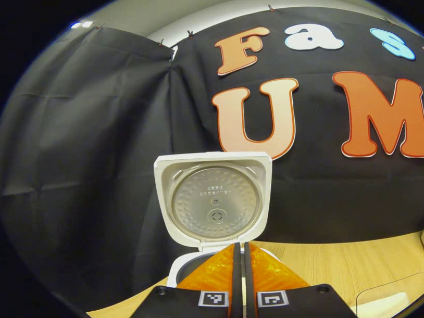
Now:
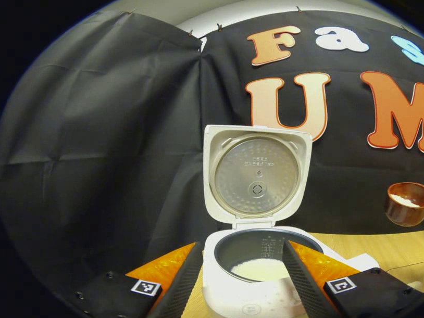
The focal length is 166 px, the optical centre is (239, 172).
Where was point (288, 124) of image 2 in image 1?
[255, 138]
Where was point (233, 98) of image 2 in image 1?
[202, 112]
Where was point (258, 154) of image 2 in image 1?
[212, 183]
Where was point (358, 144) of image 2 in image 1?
[331, 154]
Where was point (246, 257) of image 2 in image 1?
hidden
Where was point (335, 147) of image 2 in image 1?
[307, 159]
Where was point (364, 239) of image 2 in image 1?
[347, 248]
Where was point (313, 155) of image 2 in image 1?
[280, 172]
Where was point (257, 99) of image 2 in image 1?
[223, 112]
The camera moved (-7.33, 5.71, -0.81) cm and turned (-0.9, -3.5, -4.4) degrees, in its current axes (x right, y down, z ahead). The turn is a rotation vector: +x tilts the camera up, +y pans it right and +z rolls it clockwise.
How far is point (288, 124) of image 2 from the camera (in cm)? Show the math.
Match in image 1: (255, 138)
Lens distortion: too large to triangulate
Estimated depth ≈ 52.8 cm
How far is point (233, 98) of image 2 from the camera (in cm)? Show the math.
Match in image 1: (202, 112)
Lens distortion: too large to triangulate
Estimated depth ≈ 70.1 cm
